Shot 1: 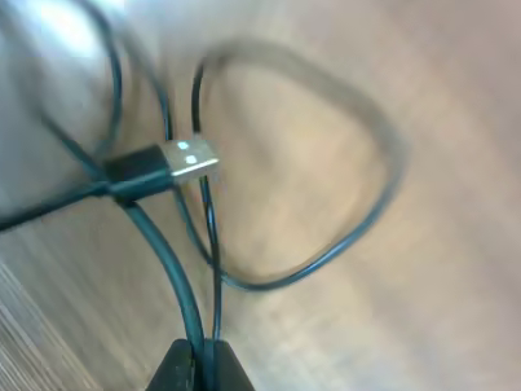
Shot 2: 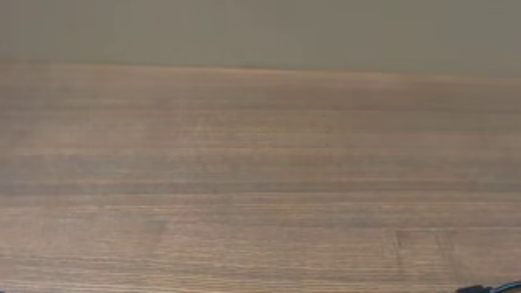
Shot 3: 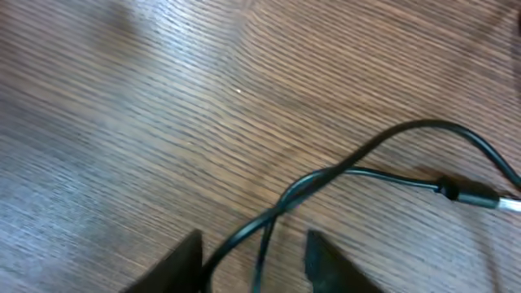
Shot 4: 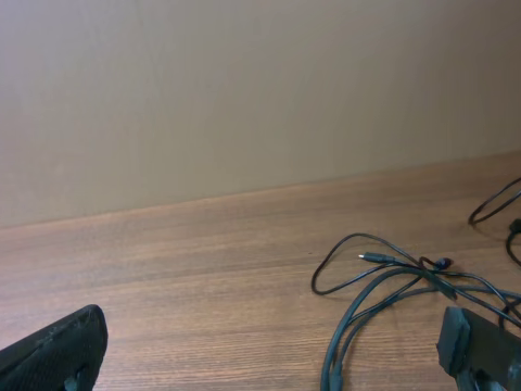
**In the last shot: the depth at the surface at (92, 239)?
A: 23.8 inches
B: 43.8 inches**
A

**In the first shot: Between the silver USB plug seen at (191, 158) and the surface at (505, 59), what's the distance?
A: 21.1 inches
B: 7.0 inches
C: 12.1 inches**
B

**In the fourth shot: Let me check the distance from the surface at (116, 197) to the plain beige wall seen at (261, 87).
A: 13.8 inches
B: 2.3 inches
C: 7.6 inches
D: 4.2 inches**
A

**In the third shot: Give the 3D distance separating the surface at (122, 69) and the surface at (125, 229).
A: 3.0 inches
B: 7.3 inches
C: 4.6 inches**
A

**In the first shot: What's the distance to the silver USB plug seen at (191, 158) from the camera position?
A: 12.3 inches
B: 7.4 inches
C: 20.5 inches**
B

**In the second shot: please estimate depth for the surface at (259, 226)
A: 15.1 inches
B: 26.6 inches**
A

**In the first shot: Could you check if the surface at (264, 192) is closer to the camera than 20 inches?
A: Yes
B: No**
A

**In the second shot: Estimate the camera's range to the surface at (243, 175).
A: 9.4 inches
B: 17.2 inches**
B

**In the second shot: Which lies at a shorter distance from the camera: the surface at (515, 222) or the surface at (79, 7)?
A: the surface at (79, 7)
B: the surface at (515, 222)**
B

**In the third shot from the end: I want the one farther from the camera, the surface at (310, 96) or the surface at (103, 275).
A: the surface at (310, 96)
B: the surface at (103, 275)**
A

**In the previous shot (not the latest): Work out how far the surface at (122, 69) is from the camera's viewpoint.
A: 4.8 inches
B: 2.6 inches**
A

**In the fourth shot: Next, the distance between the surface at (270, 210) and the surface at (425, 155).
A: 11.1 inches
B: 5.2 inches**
A

